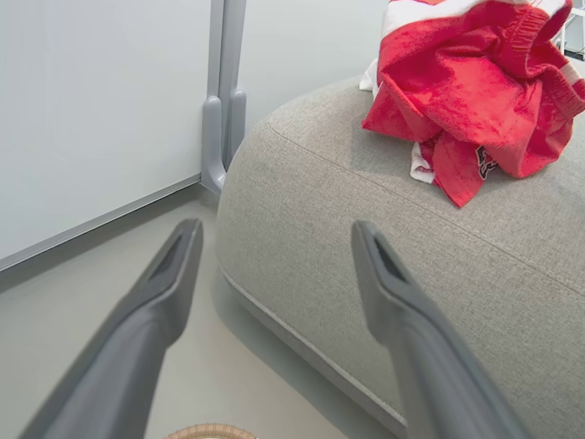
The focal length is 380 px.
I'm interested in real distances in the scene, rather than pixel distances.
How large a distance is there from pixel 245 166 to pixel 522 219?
0.274m

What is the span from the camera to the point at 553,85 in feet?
1.046

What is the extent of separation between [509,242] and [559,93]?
0.136 metres

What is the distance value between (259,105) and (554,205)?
1.976 feet

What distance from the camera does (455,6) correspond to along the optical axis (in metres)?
0.276

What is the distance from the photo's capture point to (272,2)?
2.216ft

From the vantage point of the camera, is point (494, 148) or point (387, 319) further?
point (494, 148)

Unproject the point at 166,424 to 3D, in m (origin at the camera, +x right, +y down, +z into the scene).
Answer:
(-0.154, 0.252, 0.447)

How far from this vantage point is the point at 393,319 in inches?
3.17

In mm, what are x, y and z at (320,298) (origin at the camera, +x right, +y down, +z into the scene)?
(30, 83, 397)

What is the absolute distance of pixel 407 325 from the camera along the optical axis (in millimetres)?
76

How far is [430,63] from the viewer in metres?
0.306

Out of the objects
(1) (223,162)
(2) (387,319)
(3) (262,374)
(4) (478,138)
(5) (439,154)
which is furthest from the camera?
(1) (223,162)

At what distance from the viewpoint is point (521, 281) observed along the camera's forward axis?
0.982 feet

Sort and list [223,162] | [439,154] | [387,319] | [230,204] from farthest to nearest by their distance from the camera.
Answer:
1. [223,162]
2. [230,204]
3. [439,154]
4. [387,319]

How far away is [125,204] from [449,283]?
53.2cm

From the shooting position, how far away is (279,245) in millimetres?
408

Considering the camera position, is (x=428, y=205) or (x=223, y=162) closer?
(x=428, y=205)

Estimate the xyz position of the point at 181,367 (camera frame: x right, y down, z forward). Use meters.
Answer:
(-0.153, 0.205, 0.508)

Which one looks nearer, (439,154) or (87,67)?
(439,154)

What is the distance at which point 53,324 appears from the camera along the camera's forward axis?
0.512 metres

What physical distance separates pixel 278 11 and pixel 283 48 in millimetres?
80

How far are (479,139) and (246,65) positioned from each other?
0.529m
